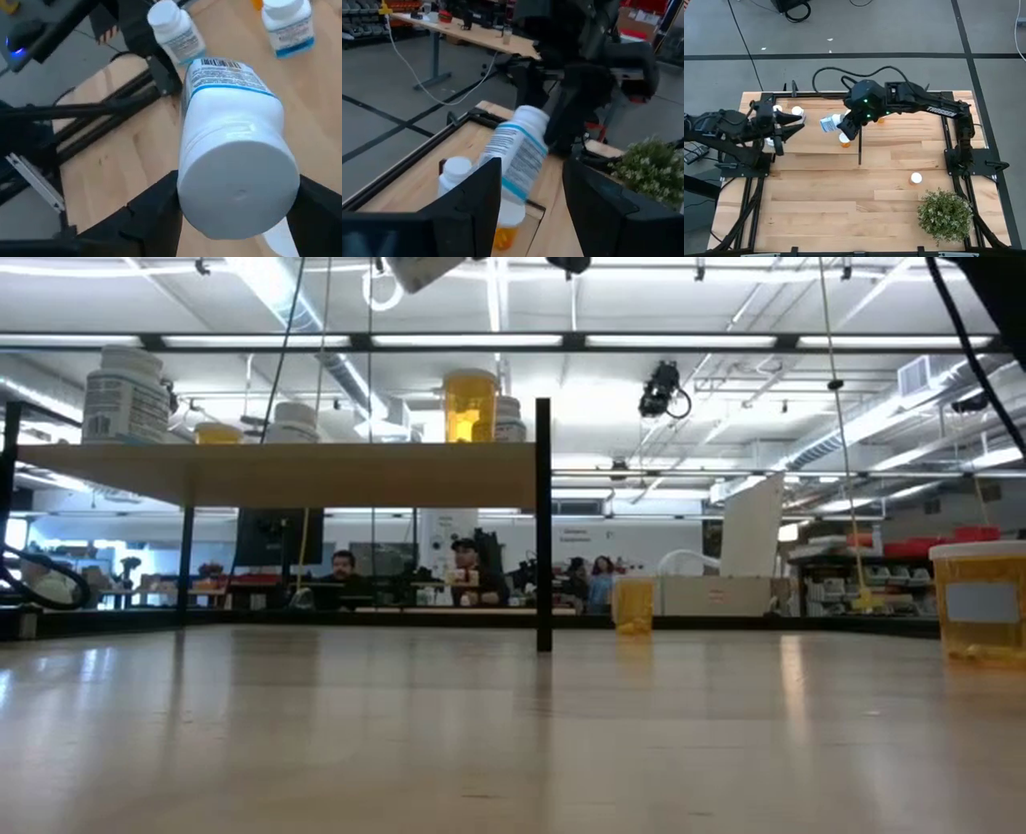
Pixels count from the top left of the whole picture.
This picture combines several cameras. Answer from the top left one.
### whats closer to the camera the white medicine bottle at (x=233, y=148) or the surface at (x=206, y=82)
The white medicine bottle at (x=233, y=148) sits closer.

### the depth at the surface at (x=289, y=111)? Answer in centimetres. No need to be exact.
Approximately 30 cm.

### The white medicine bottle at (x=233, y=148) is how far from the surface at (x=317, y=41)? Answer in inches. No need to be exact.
12 in or so.

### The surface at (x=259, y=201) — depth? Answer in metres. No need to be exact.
I'd say 0.09 m.

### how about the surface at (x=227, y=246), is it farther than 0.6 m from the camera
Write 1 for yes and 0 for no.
0

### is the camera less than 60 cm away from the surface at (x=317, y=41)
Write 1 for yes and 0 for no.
1

